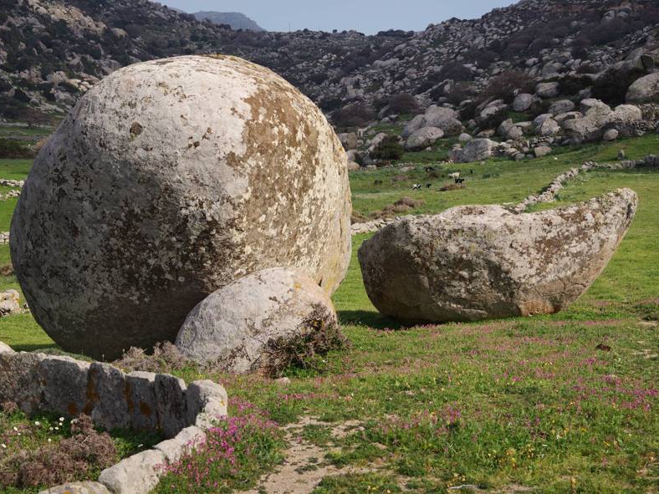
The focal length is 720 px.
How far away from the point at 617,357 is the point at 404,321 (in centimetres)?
584

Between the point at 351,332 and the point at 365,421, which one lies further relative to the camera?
the point at 351,332

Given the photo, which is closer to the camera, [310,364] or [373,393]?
[373,393]

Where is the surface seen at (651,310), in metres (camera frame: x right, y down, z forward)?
(6.90, 1.36, 15.49)

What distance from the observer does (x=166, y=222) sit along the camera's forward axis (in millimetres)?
11759

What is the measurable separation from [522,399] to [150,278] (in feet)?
20.5

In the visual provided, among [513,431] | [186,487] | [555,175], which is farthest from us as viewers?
[555,175]

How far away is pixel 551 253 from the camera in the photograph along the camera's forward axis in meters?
15.7

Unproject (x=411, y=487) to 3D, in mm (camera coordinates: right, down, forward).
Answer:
(782, 2310, 6935)

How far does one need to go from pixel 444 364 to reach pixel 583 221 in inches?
244

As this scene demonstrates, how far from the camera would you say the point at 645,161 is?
141 ft

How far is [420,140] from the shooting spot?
65832mm

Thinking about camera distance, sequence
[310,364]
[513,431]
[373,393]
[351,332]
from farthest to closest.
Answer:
1. [351,332]
2. [310,364]
3. [373,393]
4. [513,431]

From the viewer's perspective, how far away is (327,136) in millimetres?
13766

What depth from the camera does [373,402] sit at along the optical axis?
9.60 m

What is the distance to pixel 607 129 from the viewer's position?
2008 inches

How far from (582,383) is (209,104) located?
285 inches

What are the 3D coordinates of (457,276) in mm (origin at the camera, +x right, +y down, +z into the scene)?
(2752, 628, 15506)

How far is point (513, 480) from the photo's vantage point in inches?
277

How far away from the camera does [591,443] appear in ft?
25.7

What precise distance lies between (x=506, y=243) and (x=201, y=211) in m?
6.97

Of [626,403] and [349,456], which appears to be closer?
[349,456]

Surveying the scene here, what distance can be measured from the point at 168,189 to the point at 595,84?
64.8m
